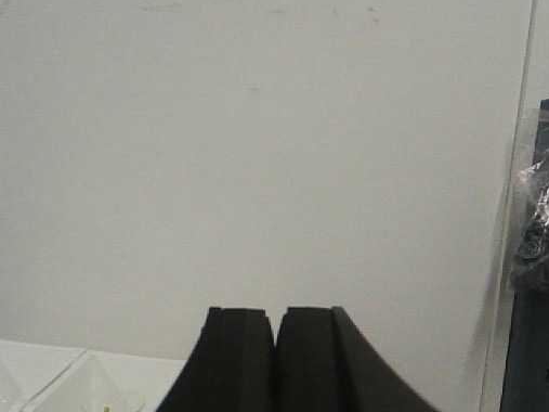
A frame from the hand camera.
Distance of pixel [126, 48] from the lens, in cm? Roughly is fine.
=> 81cm
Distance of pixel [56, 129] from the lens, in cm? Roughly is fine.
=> 83cm
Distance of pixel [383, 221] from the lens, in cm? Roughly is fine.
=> 81cm
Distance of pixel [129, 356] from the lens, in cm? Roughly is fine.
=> 79cm
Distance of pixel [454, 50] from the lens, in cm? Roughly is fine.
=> 79cm
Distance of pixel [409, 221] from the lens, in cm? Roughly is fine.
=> 81cm
